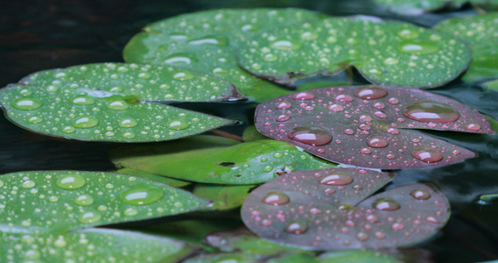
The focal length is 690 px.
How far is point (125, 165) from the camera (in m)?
0.21
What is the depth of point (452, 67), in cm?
26.5
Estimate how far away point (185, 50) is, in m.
0.28
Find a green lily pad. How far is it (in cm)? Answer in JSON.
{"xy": [356, 51], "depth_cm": 27.6}
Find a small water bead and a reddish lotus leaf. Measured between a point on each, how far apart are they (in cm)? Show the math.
Small water bead: pixel (431, 112), depth ≈ 23.0 cm
Reddish lotus leaf: pixel (371, 124), depth ≈ 22.4 cm
Offset across the image ≈ 2.1 cm
Depth offset = 23.0 - 22.4 = 0.6 cm
Distance = √(offset across the image² + depth offset²) = √(2.1² + 0.6²) = 2.2 cm
